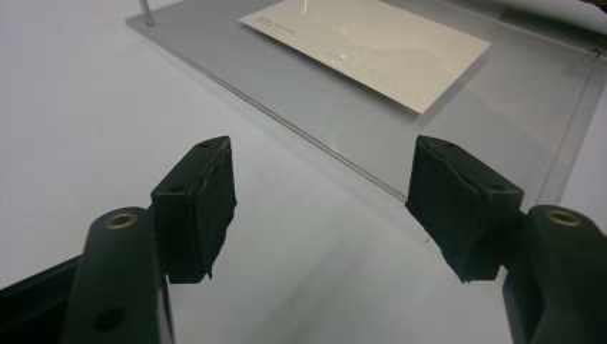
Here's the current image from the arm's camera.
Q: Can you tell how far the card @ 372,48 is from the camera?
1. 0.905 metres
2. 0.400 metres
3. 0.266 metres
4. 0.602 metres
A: 3. 0.266 metres
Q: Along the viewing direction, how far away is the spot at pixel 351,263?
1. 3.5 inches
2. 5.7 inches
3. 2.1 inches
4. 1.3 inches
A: 2. 5.7 inches
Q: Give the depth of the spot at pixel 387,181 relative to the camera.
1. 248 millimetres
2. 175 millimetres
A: 2. 175 millimetres
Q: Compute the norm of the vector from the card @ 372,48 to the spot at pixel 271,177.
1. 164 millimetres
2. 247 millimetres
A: 1. 164 millimetres
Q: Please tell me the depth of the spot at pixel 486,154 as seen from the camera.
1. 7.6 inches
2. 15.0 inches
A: 1. 7.6 inches
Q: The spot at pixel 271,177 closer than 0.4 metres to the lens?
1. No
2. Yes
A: 2. Yes
